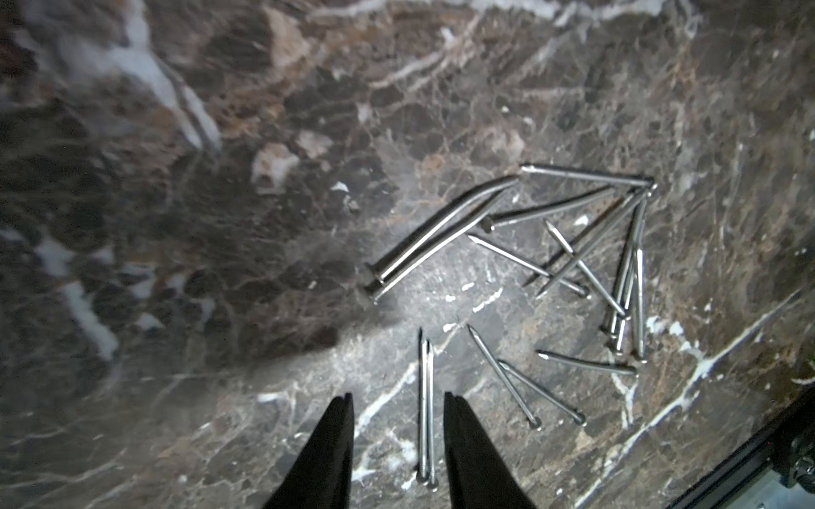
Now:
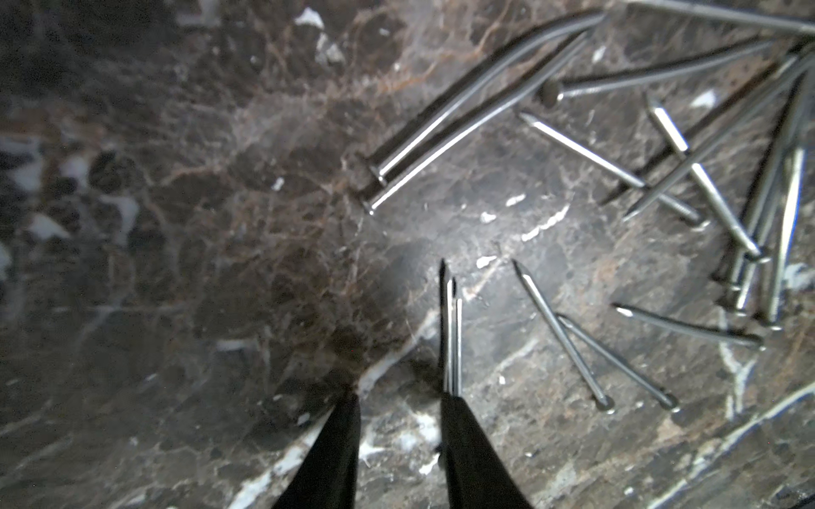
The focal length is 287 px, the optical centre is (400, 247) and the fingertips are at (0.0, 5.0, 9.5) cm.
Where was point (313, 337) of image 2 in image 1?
[328, 387]
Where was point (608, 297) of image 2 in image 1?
[533, 346]
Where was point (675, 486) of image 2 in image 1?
[593, 484]
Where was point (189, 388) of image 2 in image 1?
[232, 432]
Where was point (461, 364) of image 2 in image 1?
[433, 400]
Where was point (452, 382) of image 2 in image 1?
[426, 412]
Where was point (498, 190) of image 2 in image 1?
[456, 281]
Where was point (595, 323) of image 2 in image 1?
[525, 364]
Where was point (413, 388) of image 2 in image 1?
[398, 421]
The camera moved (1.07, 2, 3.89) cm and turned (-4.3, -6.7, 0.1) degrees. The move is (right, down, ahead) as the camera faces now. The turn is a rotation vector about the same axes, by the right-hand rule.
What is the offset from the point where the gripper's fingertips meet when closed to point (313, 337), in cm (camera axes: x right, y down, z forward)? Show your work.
In image 1: (328, 387)
Lens distortion: small
Without the rotation = (328, 387) rotated by (4.3, 6.7, -0.1) degrees = (365, 359)
Disparity in x = 365 - 313 = 52 px
Pixels from centre = 365 - 400 = -35 px
Depth = (focal length * move right - pixels from centre * move ahead) / disparity = (287 * 1.07 - (-35) * 3.89) / 52 = (307.09 - (-136.15)) / 52 = 443.24 / 52 = 8.5 cm
Right of the camera ~ -2.6 cm
Down from the camera ~ 2.5 cm
From the fingertips = (right, down, depth) - fingertips = (-2.6, 2.5, 8.5) - (0.0, 5.0, 9.5) = (-2.6, -2.5, -1.0) cm
Would closing now pinch that exact spot? no
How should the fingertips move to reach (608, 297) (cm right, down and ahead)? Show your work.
In image 1: (533, 346)
Lens distortion: small
Without the rotation = (533, 346) rotated by (4.3, 6.7, -0.1) degrees = (573, 328)
Disparity in x = 573 - 608 = -35 px
Pixels from centre = 573 - 400 = 173 px
Depth = (focal length * move right - pixels from centre * move ahead) / disparity = (287 * 1.07 - 173 * 3.89) / (-35) = (307.09 - 672.97) / (-35) = -365.88 / (-35) = 10.5 cm
Right of the camera ~ 7.7 cm
Down from the camera ~ 1.7 cm
From the fingertips = (right, down, depth) - fingertips = (7.7, 1.7, 10.5) - (0.0, 5.0, 9.5) = (7.7, -3.3, 1.0) cm
Would closing now pinch that exact spot? no
